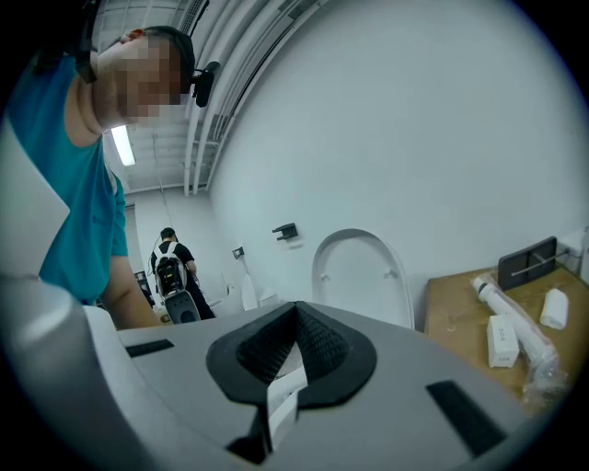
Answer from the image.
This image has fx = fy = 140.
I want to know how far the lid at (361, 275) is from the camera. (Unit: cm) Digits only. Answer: 45.7
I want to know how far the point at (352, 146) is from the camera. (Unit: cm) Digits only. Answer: 59.4
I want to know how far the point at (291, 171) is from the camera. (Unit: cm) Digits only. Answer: 90.8
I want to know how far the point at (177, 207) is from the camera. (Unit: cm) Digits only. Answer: 218.0
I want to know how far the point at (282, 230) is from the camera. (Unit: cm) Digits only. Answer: 102.8
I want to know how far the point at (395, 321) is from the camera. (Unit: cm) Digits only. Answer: 35.5
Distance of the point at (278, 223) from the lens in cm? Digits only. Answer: 112.0
